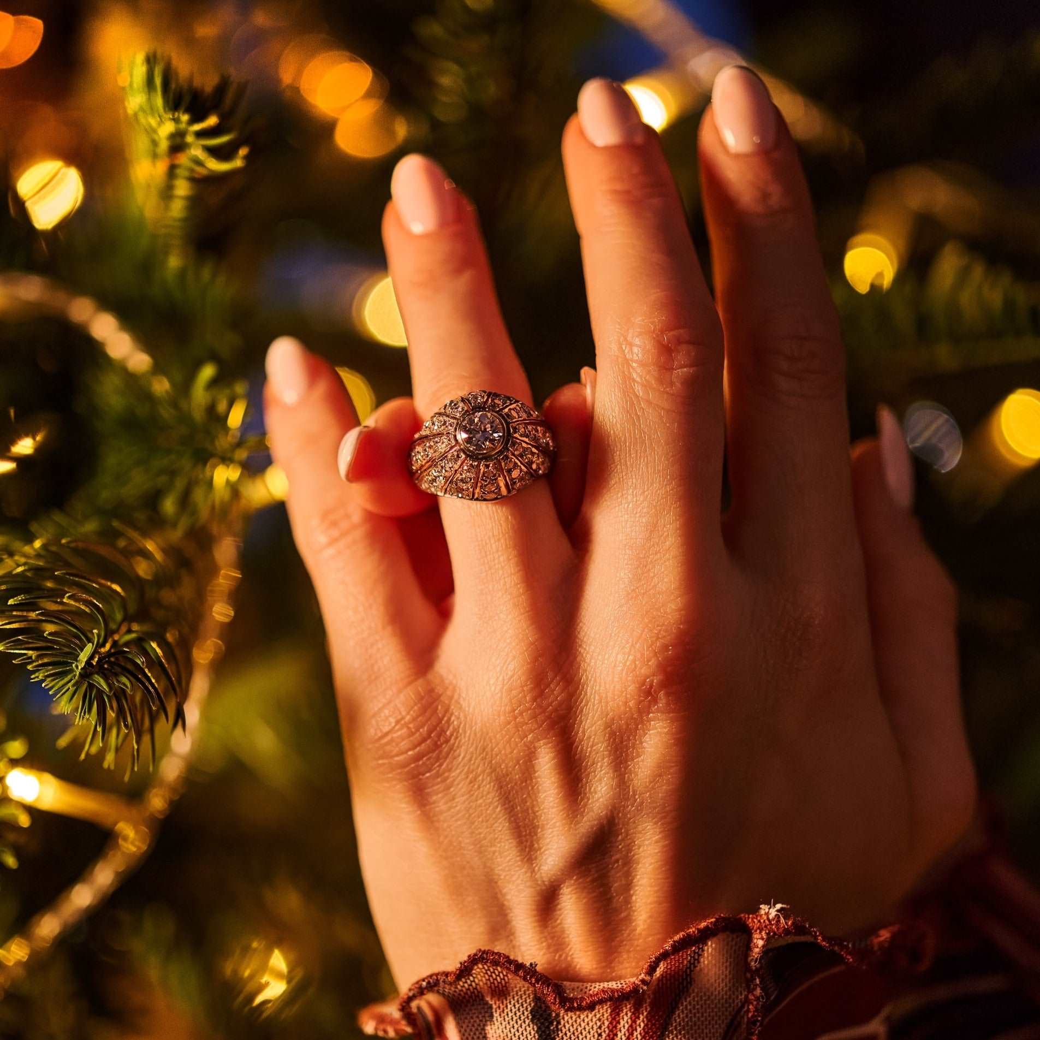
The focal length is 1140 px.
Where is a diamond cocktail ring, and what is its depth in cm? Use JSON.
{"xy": [481, 447], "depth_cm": 16.3}
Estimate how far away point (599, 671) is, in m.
0.167
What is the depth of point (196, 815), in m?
0.222
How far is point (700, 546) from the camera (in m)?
0.165
